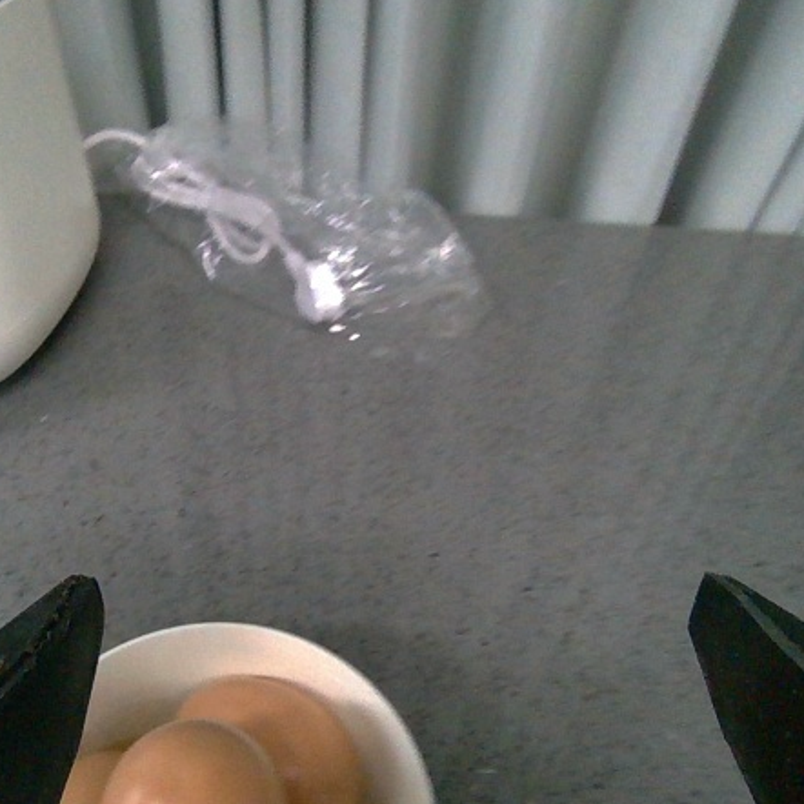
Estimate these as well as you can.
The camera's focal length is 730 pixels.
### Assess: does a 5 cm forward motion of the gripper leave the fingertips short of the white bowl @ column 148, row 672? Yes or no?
Yes

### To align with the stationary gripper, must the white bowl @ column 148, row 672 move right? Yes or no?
Yes

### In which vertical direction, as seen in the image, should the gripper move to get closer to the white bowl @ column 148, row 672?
down

